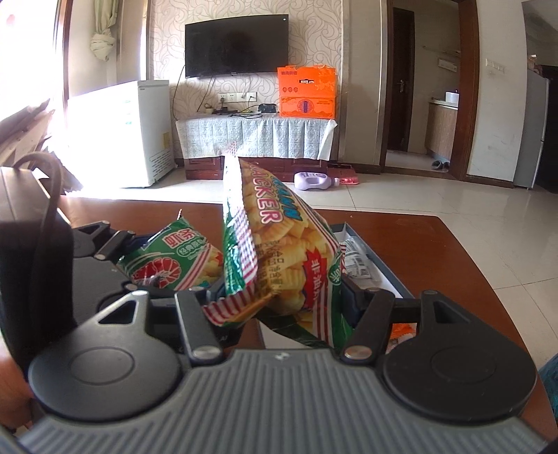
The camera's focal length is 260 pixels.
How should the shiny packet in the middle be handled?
Grip it gently to avoid crushing it.
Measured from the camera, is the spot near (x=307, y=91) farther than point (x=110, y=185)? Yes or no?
No
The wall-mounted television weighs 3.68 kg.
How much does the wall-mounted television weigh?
The wall-mounted television weighs 3.68 kg.
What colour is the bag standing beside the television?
The bag beside the television is orange.
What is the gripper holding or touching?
A shiny, multicoloured packet.
